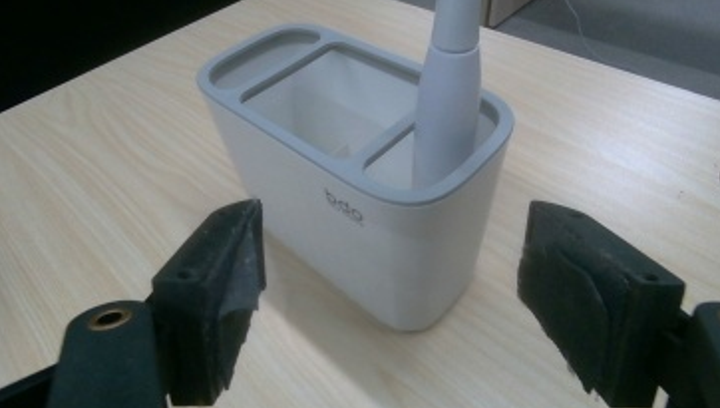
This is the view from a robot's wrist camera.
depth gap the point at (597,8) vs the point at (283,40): 143.4 centimeters
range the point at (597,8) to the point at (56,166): 191.2 centimeters
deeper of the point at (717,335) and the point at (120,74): the point at (120,74)
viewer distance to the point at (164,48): 46.1 centimeters
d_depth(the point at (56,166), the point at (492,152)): 18.7 centimeters
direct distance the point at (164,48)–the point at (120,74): 5.6 centimeters
